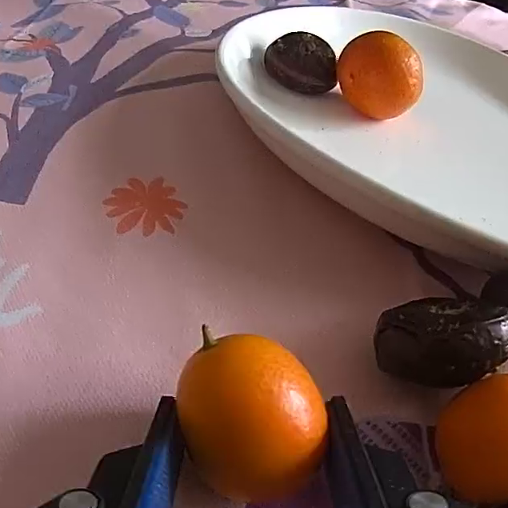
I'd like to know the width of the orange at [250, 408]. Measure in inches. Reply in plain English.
The breadth of the orange at [250, 408] is about 1.3 in.
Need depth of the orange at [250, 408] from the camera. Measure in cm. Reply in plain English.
The camera sees the orange at [250, 408] at a depth of 9.7 cm.
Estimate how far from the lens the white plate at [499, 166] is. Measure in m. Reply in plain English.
Along the camera's viewing axis, the white plate at [499, 166] is 0.238 m out.
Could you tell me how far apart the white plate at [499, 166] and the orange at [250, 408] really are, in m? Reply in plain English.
From the white plate at [499, 166] to the orange at [250, 408] it is 0.215 m.
